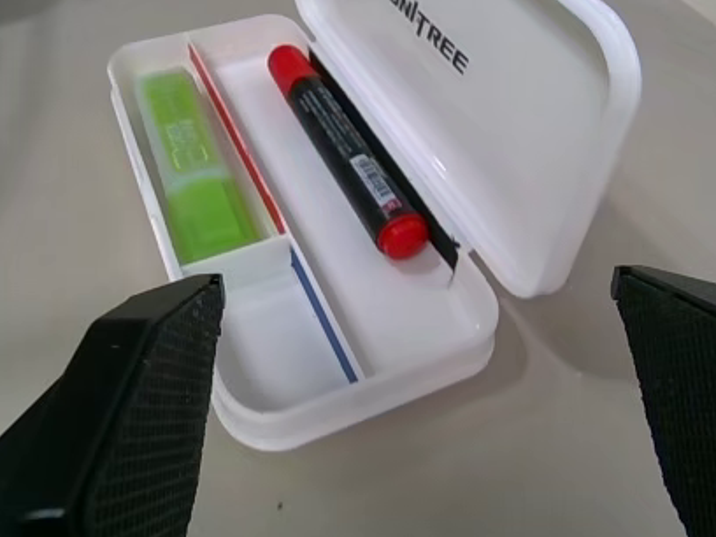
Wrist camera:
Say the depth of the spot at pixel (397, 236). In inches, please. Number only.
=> 8.9
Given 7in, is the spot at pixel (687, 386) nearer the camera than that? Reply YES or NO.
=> YES
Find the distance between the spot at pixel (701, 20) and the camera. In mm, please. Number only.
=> 347
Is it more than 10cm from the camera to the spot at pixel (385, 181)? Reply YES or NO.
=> YES
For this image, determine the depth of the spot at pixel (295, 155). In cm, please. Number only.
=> 27.1
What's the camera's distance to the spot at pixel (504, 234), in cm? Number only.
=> 20.6
